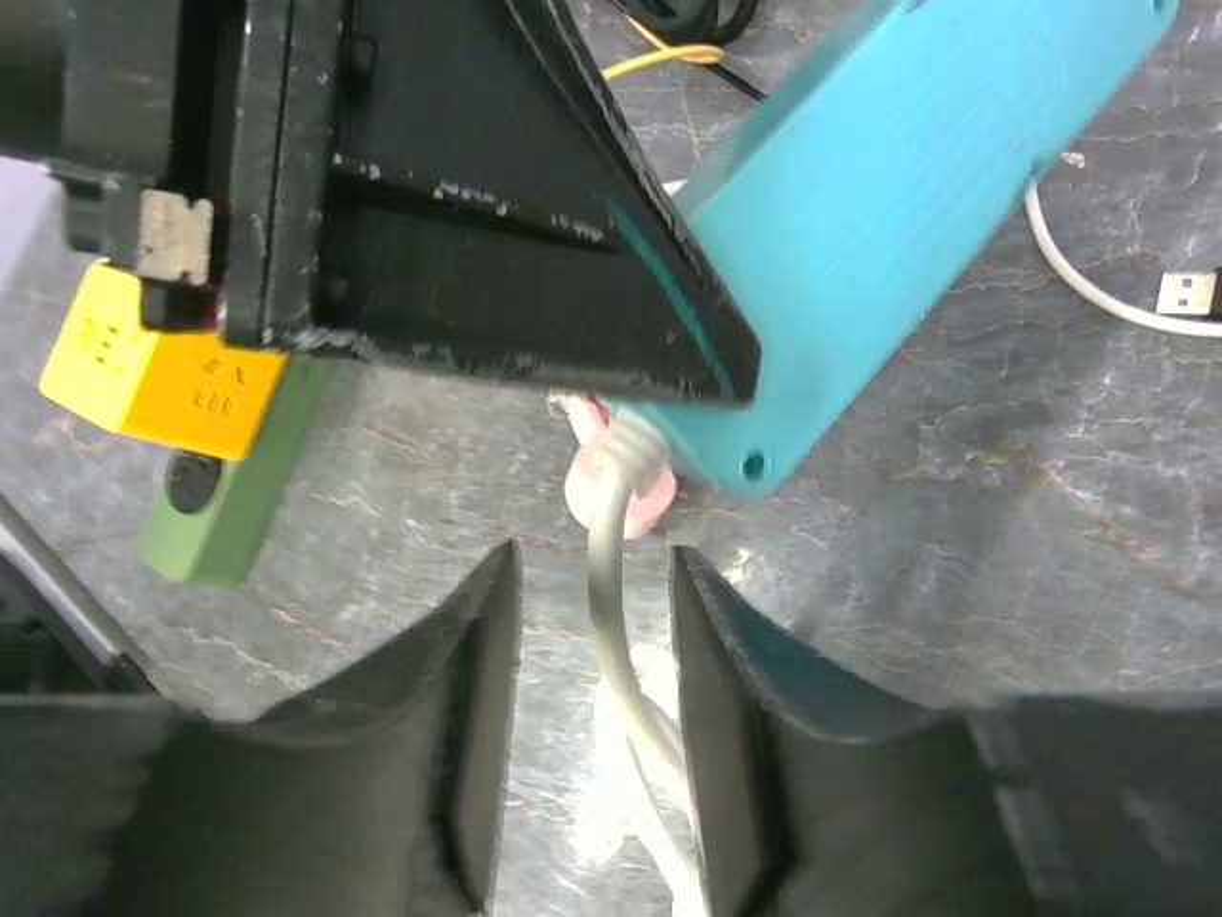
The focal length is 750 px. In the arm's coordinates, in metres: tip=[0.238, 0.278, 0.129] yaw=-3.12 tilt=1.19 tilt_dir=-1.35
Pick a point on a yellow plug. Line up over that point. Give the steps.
Yellow plug: at (188, 392)
Going straight down, the gripper lands at: (752, 606)
Offset right in the picture ≈ -0.208 m
Offset up in the picture ≈ 0.089 m
Picture right, in the arm's axes = (cos(yaw), sin(yaw)) = (cos(-3.12), sin(-3.12)) = (-1.000, -0.022)
Picture up, in the arm's axes = (-sin(yaw), cos(yaw)) = (0.022, -1.000)
Move = offset right * picture right + offset up * picture up = -0.208 * (-1.000, -0.022) + 0.089 * (0.022, -1.000) = (0.210, -0.084) m
New position = tip + move = (0.238, 0.278) + (0.210, -0.084) = (0.448, 0.194) m
Length of the move = sqrt(0.210^2 + (-0.084)^2) = 0.226 m
Lined up before moving (within 0.02 m)? 0.226 >= 0.02, so no
